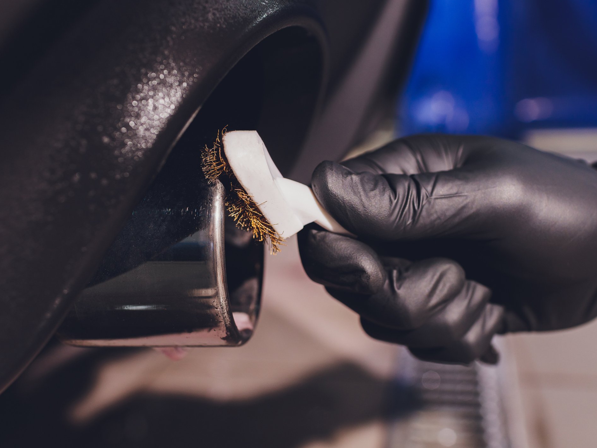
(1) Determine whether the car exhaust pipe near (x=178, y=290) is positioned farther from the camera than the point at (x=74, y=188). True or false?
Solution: True
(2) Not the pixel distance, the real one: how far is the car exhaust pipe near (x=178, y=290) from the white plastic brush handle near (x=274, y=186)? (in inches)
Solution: 2.1 inches
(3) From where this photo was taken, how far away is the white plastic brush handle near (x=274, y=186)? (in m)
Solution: 0.218 meters
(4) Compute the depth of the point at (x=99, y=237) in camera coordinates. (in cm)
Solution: 17.4 centimeters
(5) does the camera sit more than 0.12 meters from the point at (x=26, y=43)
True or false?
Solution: True
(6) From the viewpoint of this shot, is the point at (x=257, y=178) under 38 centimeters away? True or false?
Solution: True
